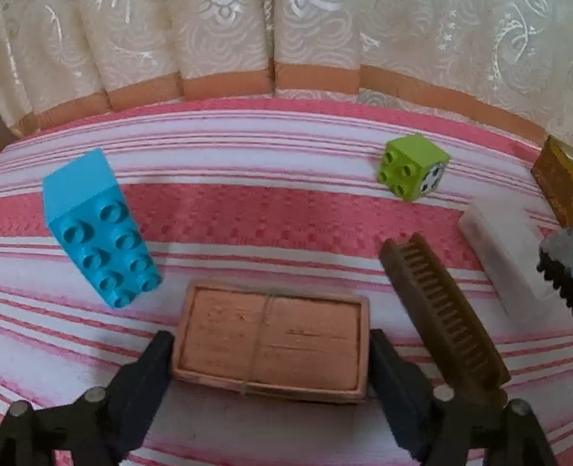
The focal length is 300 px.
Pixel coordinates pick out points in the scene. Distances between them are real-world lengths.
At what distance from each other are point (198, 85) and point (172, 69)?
35mm

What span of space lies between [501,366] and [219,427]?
0.404 feet

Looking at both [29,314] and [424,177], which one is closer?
[29,314]

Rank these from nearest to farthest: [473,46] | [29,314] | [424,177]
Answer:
1. [29,314]
2. [424,177]
3. [473,46]

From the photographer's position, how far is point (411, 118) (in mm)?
282

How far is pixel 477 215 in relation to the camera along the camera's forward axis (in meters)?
0.153

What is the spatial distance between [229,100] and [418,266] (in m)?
0.249

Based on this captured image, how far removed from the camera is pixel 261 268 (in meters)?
0.144

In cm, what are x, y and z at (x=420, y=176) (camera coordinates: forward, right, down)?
(16.9, 8.4, -3.6)

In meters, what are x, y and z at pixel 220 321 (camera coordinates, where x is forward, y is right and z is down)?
(0.105, -0.025, 0.033)

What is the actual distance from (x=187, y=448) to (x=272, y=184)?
0.515ft

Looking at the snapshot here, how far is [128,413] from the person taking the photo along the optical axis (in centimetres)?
6.1

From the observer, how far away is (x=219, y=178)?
0.632ft

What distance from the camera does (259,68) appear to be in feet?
0.867

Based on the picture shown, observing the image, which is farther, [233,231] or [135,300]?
[233,231]

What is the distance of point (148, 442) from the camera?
8.4 cm

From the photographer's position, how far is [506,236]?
0.454ft

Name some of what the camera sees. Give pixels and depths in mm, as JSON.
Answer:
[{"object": "pink striped cloth", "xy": [277, 458], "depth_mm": 85}, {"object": "flat copper-coloured box", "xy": [272, 342], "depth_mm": 101}, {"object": "green cube", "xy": [412, 165], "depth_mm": 169}, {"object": "white block", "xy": [504, 251], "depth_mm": 131}, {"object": "brown comb", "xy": [440, 309], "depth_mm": 117}, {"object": "blue brick", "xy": [99, 237], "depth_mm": 96}]
